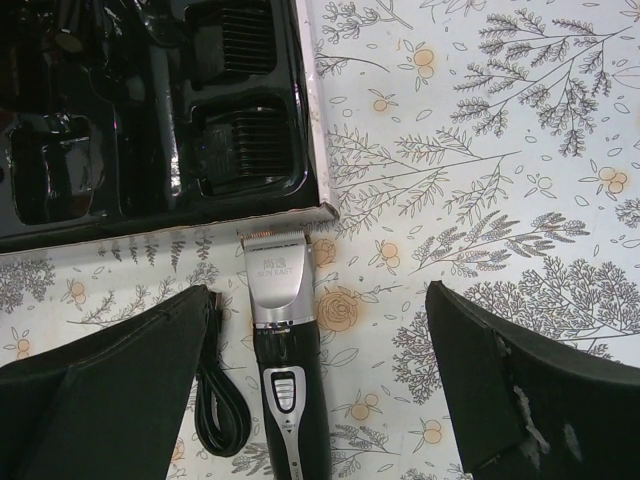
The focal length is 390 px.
Prompt: Which of these is closer to the viewer: the spot at column 376, row 421 or the spot at column 542, row 382?
Response: the spot at column 542, row 382

Prompt: Which of these is closer to the viewer: the spot at column 603, row 346 or the spot at column 572, row 438?
Response: the spot at column 572, row 438

Prompt: Depth of the spot at column 499, row 69 from the viewer? Answer in millimetres. A rough figure will do.
Response: 252mm

Prompt: Checking: how far is the spot at column 133, row 212 from my camera right now? Answer in millimetres. A rough figure will do.
Response: 228mm

